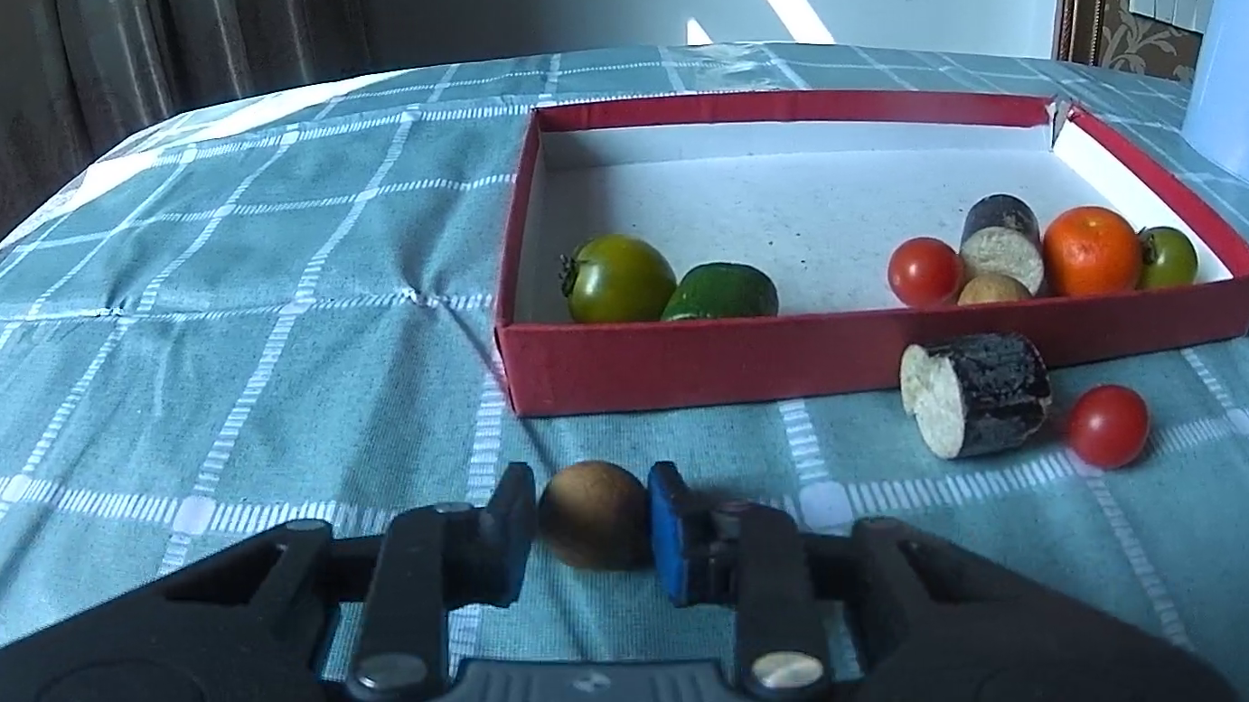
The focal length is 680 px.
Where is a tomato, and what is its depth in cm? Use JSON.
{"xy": [1110, 417], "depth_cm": 14.8}
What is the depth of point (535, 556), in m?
0.157
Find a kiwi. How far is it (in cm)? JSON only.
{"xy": [593, 502], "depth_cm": 13.8}
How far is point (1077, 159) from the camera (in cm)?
31.0
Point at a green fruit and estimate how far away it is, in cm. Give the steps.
Position in the image: (713, 291)
Opposite edges: (674, 292), (774, 287)
Apparent size = sqrt((774 - 674)^2 + (292 - 287)^2) = 100 px
Real size: about 3.0 cm
Depth = focal length * real size / apparent size = 680 * 3.0 / 100 = 20.4 cm
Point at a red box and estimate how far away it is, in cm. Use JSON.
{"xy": [809, 184], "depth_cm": 30.5}
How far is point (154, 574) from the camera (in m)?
0.150
